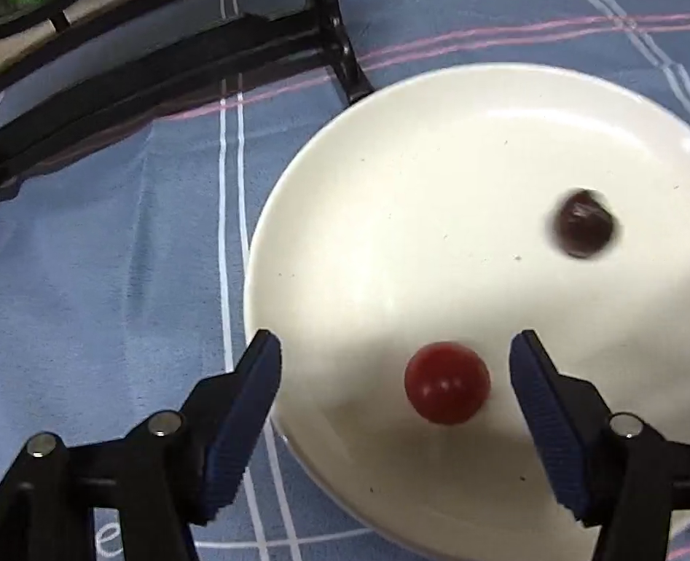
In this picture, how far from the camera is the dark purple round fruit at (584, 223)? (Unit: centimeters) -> 18.1 cm.
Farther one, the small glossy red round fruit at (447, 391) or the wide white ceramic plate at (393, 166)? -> The wide white ceramic plate.
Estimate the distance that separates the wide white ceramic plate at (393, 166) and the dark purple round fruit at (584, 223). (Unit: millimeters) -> 102 mm.
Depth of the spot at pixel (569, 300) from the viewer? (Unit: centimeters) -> 18.8 cm.
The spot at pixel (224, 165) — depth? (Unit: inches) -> 10.7 in.
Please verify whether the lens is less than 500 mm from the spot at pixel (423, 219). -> Yes.
